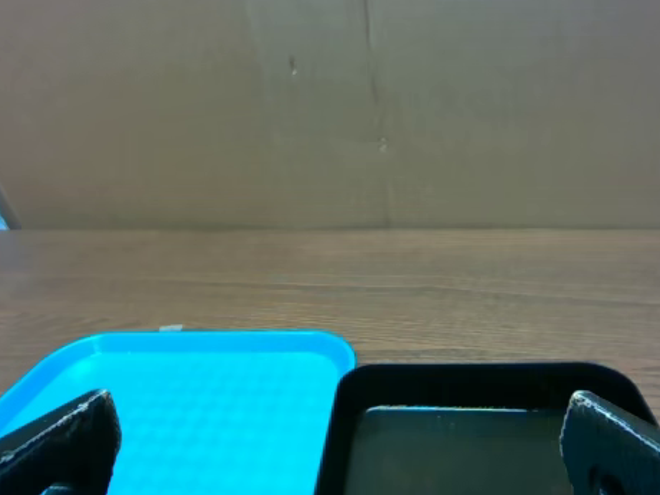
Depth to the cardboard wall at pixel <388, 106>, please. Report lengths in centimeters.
57.4 centimeters.
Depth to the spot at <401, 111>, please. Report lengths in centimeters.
57.2 centimeters.
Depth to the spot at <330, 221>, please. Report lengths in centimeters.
67.8 centimeters.
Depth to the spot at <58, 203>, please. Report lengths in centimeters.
85.6 centimeters.
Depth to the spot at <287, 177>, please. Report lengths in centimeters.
66.5 centimeters.
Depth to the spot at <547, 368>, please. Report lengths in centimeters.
30.2 centimeters.
